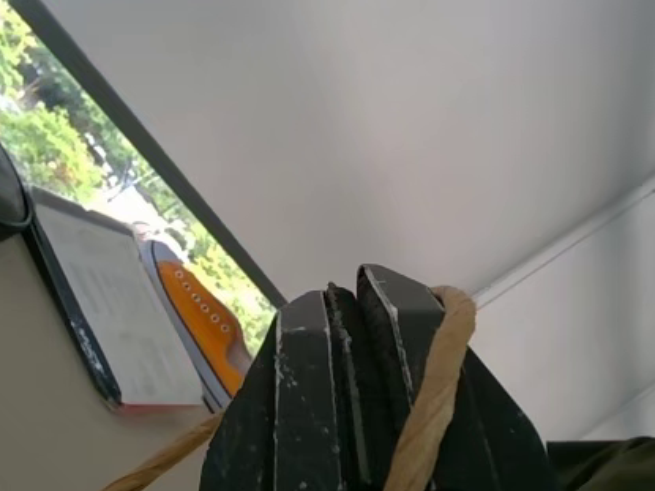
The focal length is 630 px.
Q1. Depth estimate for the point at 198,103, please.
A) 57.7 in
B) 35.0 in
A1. B)

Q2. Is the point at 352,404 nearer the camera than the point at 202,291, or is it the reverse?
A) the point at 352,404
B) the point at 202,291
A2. A)

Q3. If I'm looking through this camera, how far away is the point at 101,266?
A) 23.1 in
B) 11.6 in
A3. A)

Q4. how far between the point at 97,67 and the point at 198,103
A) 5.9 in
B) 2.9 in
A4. A)

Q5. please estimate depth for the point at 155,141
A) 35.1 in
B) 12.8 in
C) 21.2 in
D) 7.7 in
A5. A)

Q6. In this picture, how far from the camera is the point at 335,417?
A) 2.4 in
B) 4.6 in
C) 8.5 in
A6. A)

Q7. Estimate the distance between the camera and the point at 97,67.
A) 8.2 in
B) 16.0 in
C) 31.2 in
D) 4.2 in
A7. C)

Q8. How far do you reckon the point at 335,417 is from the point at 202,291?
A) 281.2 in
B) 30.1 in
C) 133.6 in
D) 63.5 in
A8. B)

